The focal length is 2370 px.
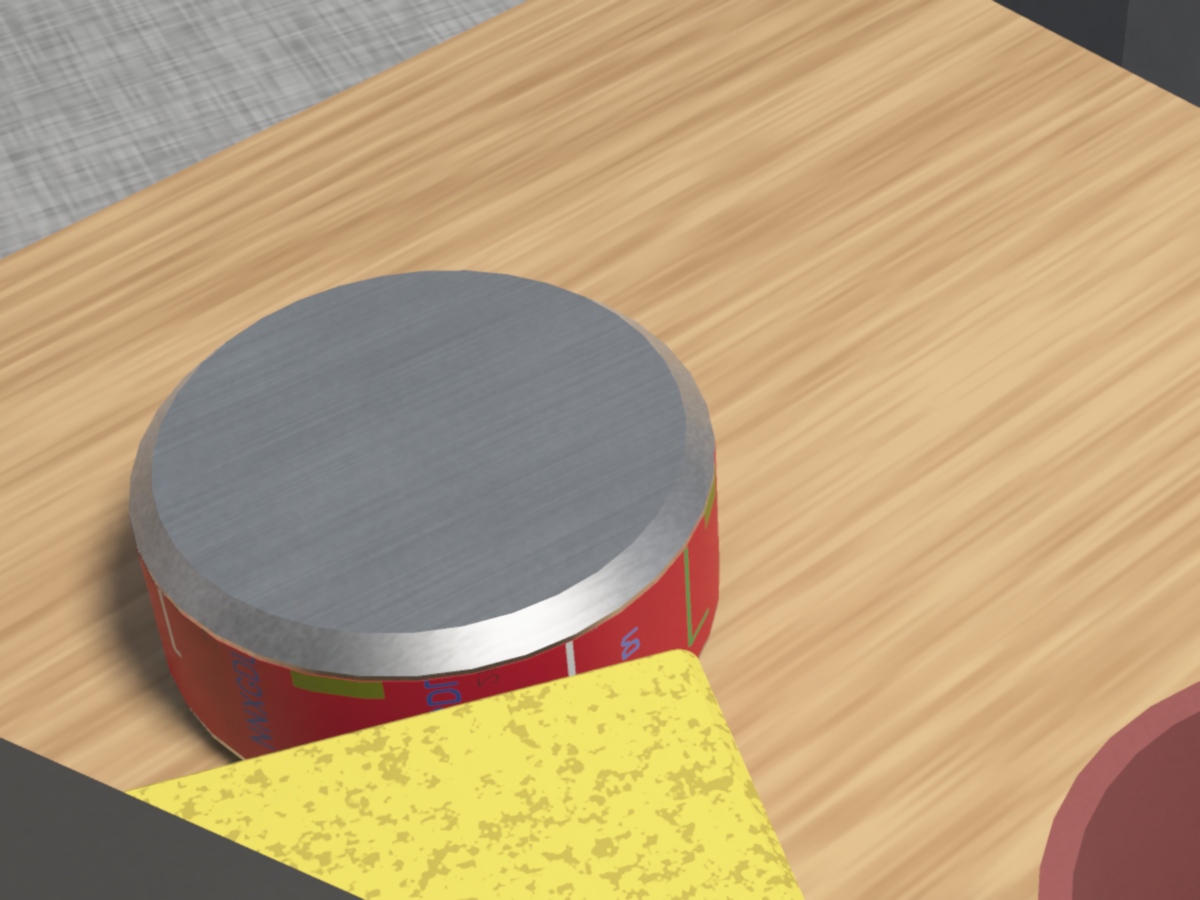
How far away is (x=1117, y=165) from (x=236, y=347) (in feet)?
0.570

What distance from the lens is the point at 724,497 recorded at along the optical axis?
378 mm

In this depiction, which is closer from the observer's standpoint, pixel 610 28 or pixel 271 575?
pixel 271 575

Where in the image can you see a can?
[422, 505]

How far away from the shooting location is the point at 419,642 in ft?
1.025

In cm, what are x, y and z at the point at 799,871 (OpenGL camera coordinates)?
(2.7, -5.8, -32.3)

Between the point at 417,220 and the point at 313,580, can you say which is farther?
the point at 417,220

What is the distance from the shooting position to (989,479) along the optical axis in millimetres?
378

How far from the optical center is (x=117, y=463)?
1.288ft

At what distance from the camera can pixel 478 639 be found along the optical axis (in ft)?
1.027

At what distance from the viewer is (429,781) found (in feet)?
0.971

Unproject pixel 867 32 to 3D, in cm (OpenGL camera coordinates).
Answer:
(5.4, 8.4, -47.4)

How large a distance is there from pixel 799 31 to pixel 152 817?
12.70 inches

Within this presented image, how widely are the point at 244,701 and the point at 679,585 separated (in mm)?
62

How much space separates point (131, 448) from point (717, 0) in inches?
6.49

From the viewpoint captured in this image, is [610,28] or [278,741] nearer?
[278,741]

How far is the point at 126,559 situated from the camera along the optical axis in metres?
0.376

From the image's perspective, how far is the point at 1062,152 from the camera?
1.446 feet
